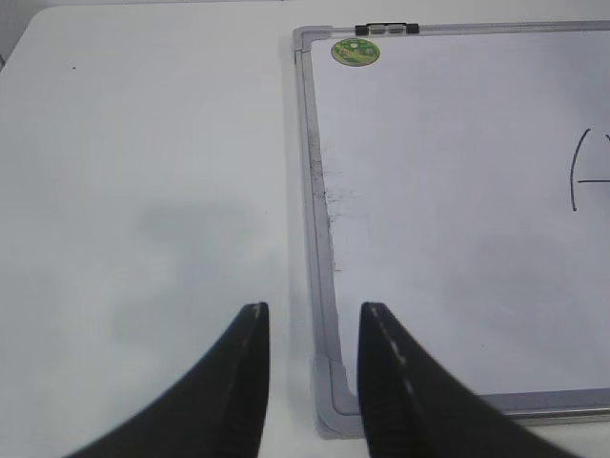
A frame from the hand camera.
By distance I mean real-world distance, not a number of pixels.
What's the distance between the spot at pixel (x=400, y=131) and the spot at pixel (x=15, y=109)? 38.6 cm.
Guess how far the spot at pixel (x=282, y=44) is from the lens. 55.5 cm.
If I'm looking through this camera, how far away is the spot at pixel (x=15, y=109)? 47.7 cm.
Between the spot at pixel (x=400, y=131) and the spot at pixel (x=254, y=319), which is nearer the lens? The spot at pixel (x=254, y=319).
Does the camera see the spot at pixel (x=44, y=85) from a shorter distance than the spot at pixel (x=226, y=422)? No.
